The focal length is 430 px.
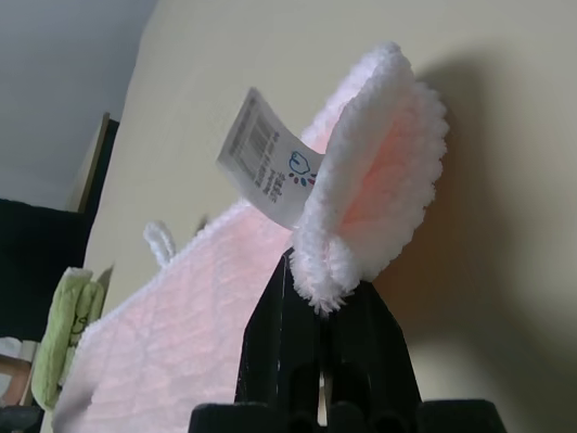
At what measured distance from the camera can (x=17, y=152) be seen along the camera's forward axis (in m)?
2.234

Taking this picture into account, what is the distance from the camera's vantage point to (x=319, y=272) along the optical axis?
9.9 cm

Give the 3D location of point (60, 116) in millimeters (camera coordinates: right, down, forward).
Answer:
(-1094, -479, 2002)

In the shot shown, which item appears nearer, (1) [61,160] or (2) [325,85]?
(2) [325,85]

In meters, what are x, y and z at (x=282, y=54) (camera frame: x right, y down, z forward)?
(-0.004, -0.108, 0.288)

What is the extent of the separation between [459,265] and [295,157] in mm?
58

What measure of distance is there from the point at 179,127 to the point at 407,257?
38.7cm

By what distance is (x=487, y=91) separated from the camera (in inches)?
5.41

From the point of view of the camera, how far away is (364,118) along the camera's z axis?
0.117 metres

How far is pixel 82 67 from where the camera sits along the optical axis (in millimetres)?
1735

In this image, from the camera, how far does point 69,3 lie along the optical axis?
1453mm

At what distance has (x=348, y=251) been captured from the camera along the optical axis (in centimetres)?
10.3

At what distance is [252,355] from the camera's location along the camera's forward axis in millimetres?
83

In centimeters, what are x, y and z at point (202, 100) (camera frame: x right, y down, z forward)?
(-8.7, -11.8, 43.1)

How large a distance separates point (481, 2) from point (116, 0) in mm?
1579

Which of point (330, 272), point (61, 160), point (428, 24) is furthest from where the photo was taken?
point (61, 160)

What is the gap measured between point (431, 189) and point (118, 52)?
1819mm

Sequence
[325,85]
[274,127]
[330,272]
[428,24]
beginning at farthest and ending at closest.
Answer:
[325,85] > [428,24] > [274,127] > [330,272]

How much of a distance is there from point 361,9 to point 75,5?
62.69 inches

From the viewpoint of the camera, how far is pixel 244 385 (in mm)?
77

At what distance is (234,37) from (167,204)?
17.2cm

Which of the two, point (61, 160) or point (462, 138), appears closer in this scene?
point (462, 138)
